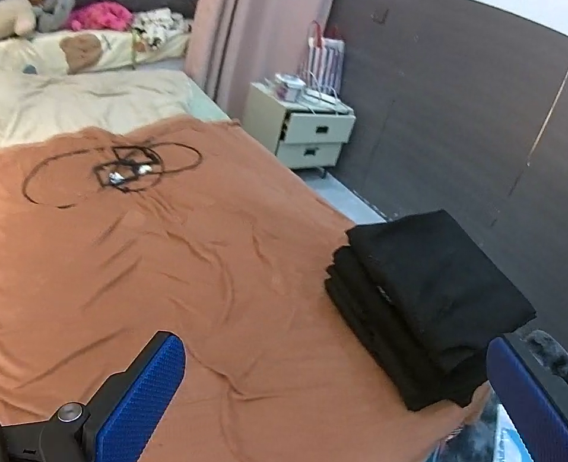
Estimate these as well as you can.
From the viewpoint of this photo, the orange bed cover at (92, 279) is 0.527 meters away.
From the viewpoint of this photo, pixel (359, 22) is 1.578 meters away.
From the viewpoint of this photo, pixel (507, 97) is 1.095 meters away.
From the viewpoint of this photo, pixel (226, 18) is 1.421 meters away.
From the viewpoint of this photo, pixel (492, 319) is 0.467 meters away.
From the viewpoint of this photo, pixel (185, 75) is 1.429 meters away.
